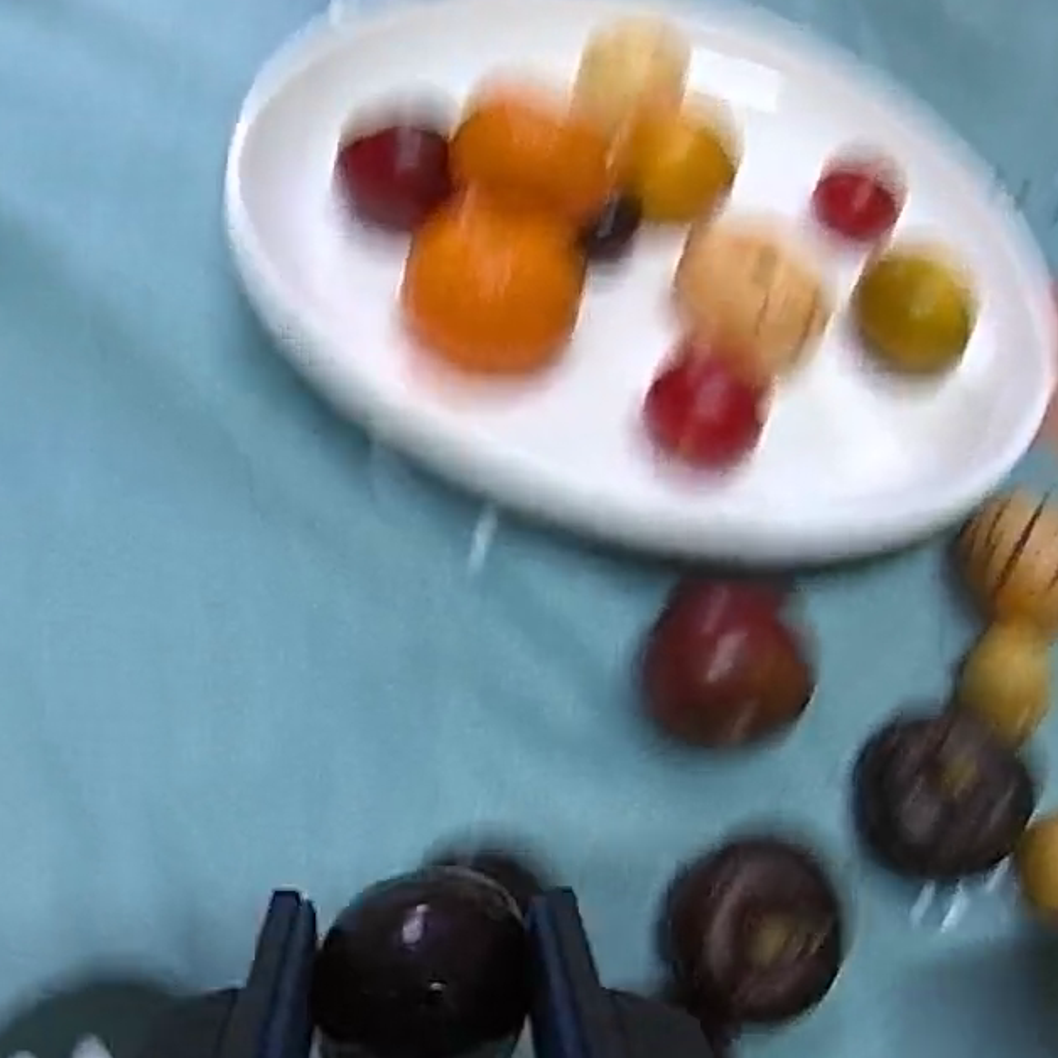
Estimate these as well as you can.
To drag the red tomato at (861, 196) away from the centre of the photo, which way should it be pulled, right or left?
Answer:
right
Shove the orange at (496, 280) toward the small dark fruit at (750, 920): does it go left or right in this picture?
Answer:
right
If objects in the photo were listed from top to bottom, which of the red tomato at (861, 196) or the small dark fruit at (750, 920) would come earlier?
Answer:
the red tomato
To slide the orange at (496, 280) away from the red tomato at (861, 196), which way should I push it, right or left, from the camera's view?
Answer:
left
A shout from the camera bounces off each object. Which of the small dark fruit at (750, 920) or the red tomato at (861, 196) sends its echo back quicker?
Answer:
the small dark fruit
Treating the picture as a map oriented with south at the top, which is further south: the small dark fruit at (750, 920) or the orange at (496, 280)?
Answer:
the orange
